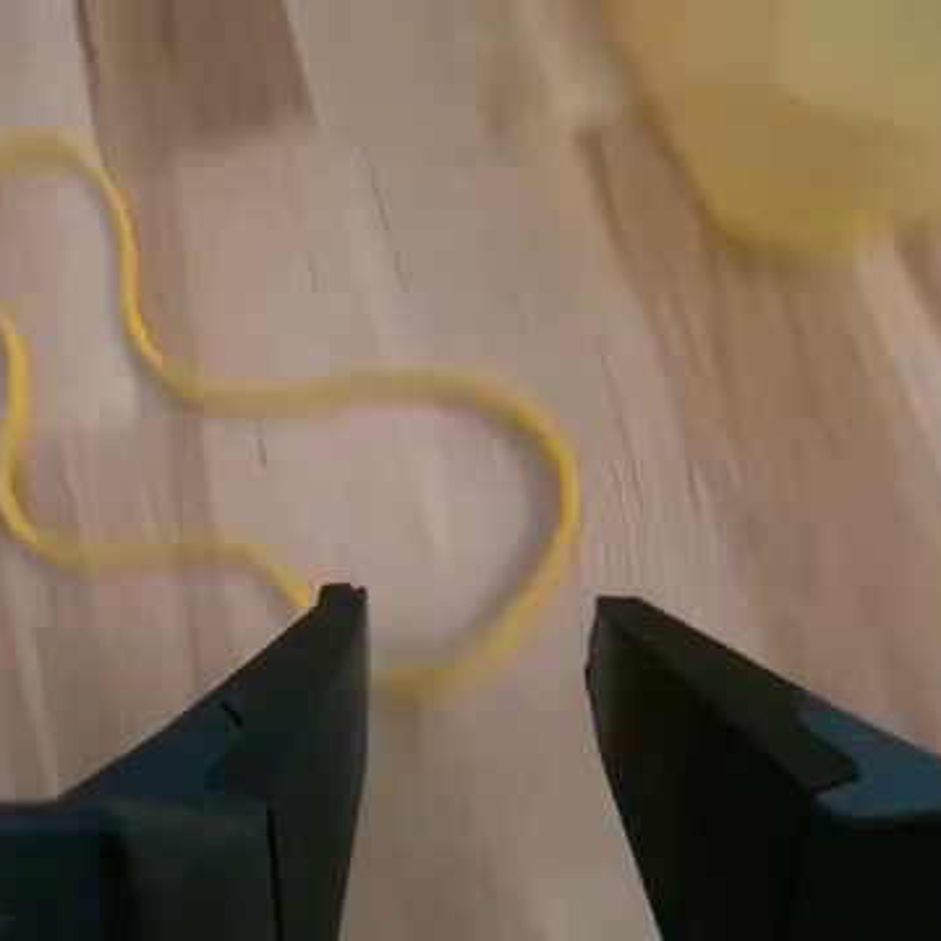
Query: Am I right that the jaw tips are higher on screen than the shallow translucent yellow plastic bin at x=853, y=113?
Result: no
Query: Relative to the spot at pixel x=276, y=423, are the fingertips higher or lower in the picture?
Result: lower
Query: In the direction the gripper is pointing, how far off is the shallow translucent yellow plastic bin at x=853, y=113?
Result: 7cm
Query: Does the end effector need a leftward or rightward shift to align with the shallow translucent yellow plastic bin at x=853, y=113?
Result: right
